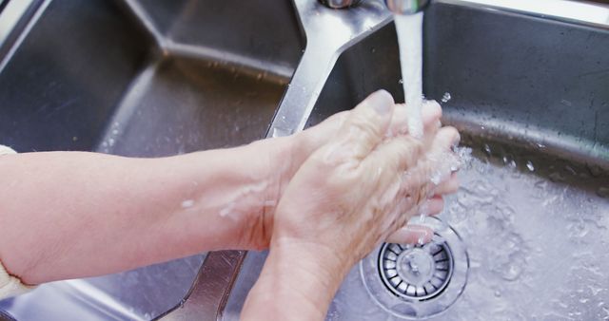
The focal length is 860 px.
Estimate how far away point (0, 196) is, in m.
0.715
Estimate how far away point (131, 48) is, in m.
1.091
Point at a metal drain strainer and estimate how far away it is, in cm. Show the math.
Position in the image: (416, 269)
Endpoints: (379, 270), (452, 268)
Apparent span = √((452 − 379)² + (270 − 268)²) = 73 px
Physical span ≈ 7.8 cm
Distance from the camera = focal length × physical span ÷ apparent span = 860 × 7.8 ÷ 73 = 91.9 cm
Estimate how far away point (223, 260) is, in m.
0.797
